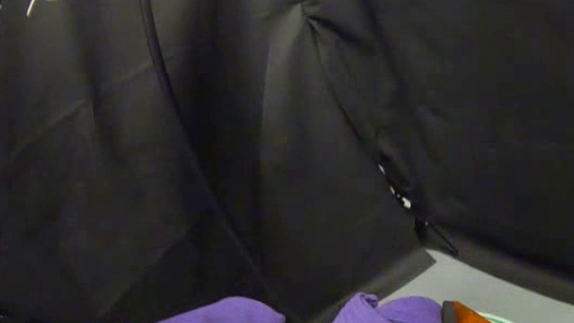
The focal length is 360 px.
What's the distance to pixel (495, 108) from the camera position, in cm? No need to be exact. Number only.
Answer: 67
Along the optical axis, what's the offset from pixel (530, 44) to pixel (154, 110), in cm? No need to be exact. Number only.
Answer: 39
please estimate depth for pixel (391, 50)
Answer in cm. No need to be exact. Number only.
Answer: 86
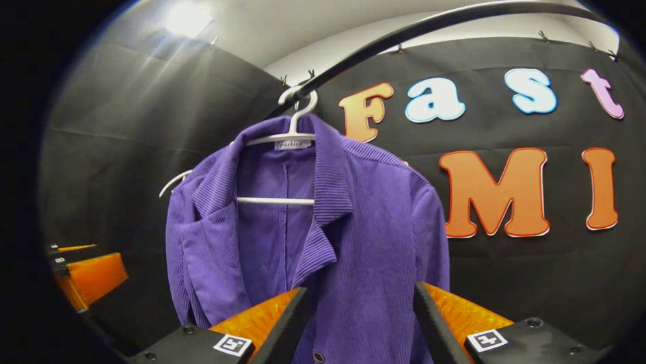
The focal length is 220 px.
What's the distance to pixel (324, 254) from the camera position, in cm? No need to be exact. Number only.
Answer: 21
Along the optical axis, what's the offset from pixel (508, 282) to pixel (225, 130), in cm? No need to be exact. Number only.
Answer: 44
please estimate depth for pixel (359, 87)
Answer in cm. No need to be exact. Number only.
Answer: 99
